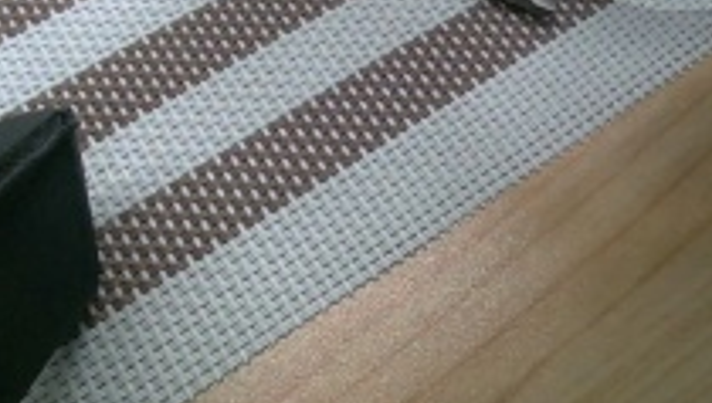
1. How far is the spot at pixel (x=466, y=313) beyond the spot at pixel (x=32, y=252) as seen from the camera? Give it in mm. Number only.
21
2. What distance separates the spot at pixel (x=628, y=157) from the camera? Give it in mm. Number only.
99
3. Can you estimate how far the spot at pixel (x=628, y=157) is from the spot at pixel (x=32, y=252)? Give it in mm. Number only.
74
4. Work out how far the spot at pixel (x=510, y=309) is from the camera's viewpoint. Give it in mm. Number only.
93
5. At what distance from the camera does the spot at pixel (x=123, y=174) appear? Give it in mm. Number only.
102
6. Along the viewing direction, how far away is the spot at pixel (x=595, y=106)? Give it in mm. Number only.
102
